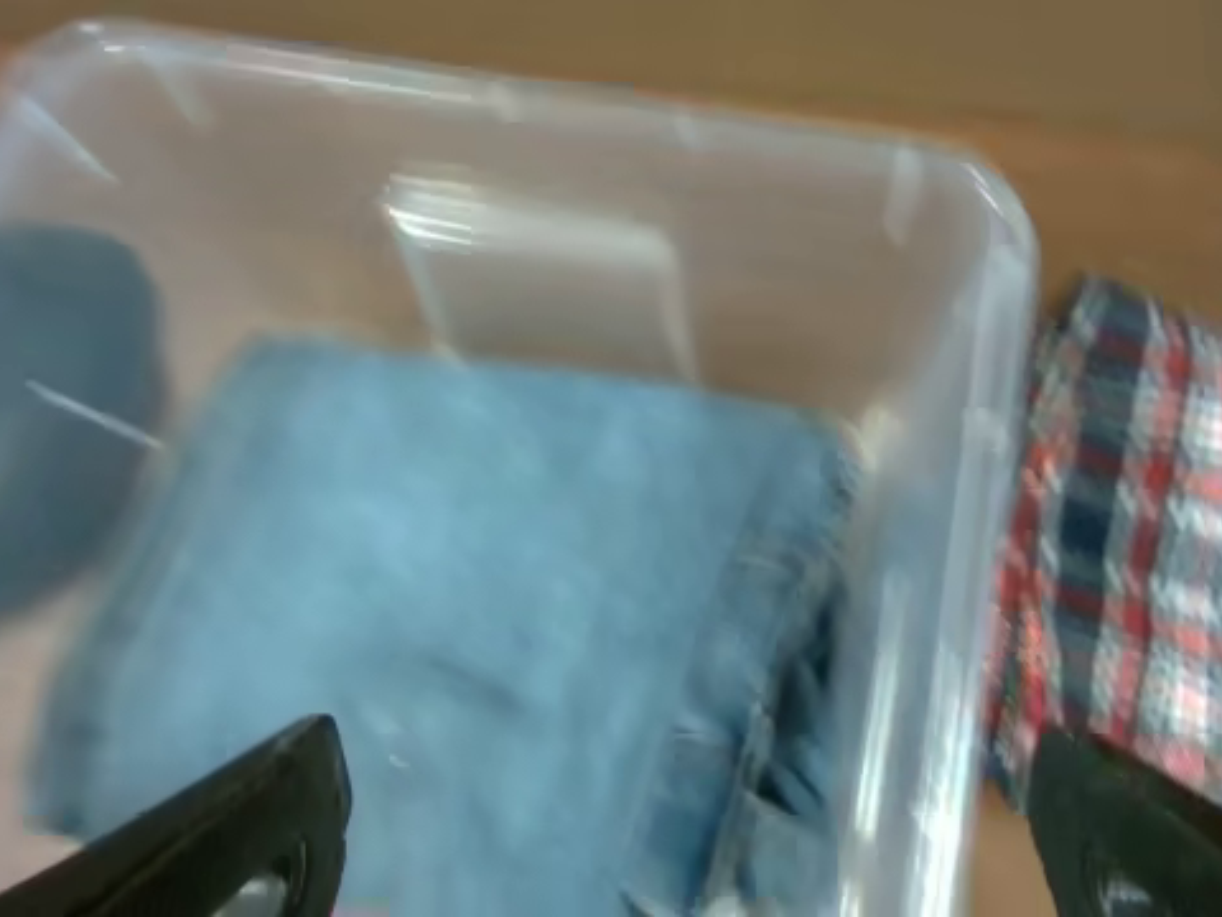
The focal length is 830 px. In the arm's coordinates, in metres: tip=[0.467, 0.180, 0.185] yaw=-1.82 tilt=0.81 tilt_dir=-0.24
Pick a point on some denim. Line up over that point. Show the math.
Denim: pixel (492, 559)
Spot straight below the gripper: (715, 774)
Error right in the image ≈ -0.068 m
Error up in the image ≈ 0.060 m
Image right, in the arm's axes = (cos(yaw), sin(yaw)) = (cos(-1.82), sin(-1.82)) = (-0.247, -0.969)
Image up, in the arm's axes = (-sin(yaw), cos(yaw)) = (0.969, -0.247)
Move = error right * image right + error up * image up = -0.068 * (-0.247, -0.969) + 0.060 * (0.969, -0.247) = (0.075, 0.051) m
New position = tip + move = (0.467, 0.180) + (0.075, 0.051) = (0.542, 0.231) m
Distance to move = sqrt(0.075^2 + 0.051^2) = 0.091 m
Lined up before the move (within 0.02 m)? 0.091 >= 0.02, so no
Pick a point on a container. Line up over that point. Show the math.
Container: pixel (390, 202)
Spot straight below the gripper: (715, 774)
Error right in the image ≈ -0.102 m
Error up in the image ≈ 0.164 m
Image right, in the arm's axes = (cos(yaw), sin(yaw)) = (cos(-1.82), sin(-1.82)) = (-0.247, -0.969)
Image up, in the arm's axes = (-sin(yaw), cos(yaw)) = (0.969, -0.247)
Move = error right * image right + error up * image up = -0.102 * (-0.247, -0.969) + 0.164 * (0.969, -0.247) = (0.184, 0.058) m
New position = tip + move = (0.467, 0.180) + (0.184, 0.058) = (0.651, 0.238) m
Distance to move = sqrt(0.184^2 + 0.058^2) = 0.193 m
Lined up before the move (within 0.02 m)? 0.193 >= 0.02, so no
